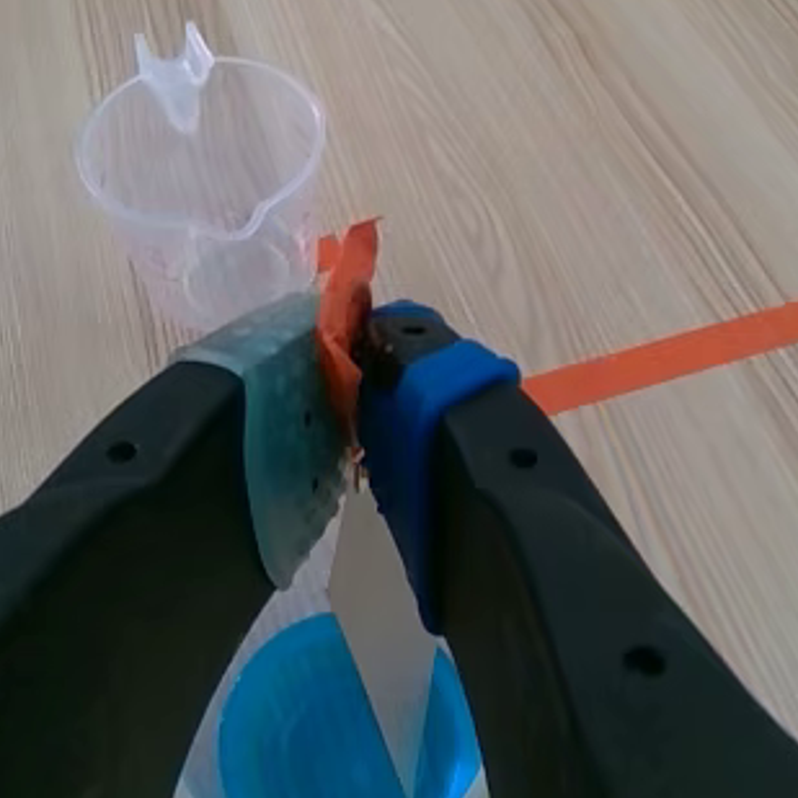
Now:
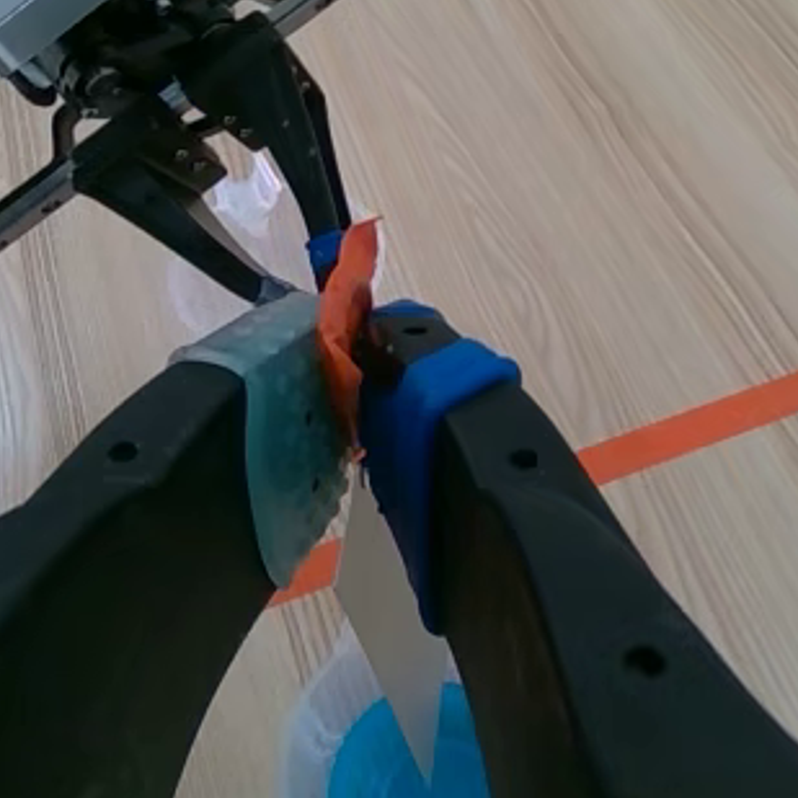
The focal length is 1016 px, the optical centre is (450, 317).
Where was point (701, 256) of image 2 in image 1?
[668, 187]
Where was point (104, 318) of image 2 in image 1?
[5, 212]
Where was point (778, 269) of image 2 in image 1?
[750, 205]
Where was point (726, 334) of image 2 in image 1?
[693, 267]
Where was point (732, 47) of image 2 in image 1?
out of view
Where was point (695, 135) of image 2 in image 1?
[667, 67]
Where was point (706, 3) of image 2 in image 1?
out of view
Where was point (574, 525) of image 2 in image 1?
on the gripper
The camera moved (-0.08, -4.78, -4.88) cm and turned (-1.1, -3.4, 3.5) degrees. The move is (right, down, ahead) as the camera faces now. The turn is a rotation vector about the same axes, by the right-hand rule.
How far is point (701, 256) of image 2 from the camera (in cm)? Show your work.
Match in image 1: (668, 187)
Lens distortion: small
Without the rotation = (668, 187) rotated by (1.1, 3.4, -3.5) degrees = (723, 150)
Parallax in y = 150 - 256 = -106 px
Pixels from centre = 150 - 317 = -167 px
Depth = (focal length * move down - pixels from centre * move ahead) / parallax = (1016 * (-4.78) - (-167) * (-4.88)) / (-106) = (-4856.48 - 814.96) / (-106) = -5671.44 / (-106) = 53.5 cm
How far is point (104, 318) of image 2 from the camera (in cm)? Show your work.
Match in image 1: (5, 212)
Lens distortion: small
Without the rotation = (5, 212) rotated by (1.1, 3.4, -3.5) degrees = (68, 220)
Parallax in y = 220 - 318 = -98 px
Pixels from centre = 220 - 317 = -97 px
Depth = (focal length * move down - pixels from centre * move ahead) / parallax = (1016 * (-4.78) - (-97) * (-4.88)) / (-98) = (-4856.48 - 473.36) / (-98) = -5329.84 / (-98) = 54.4 cm
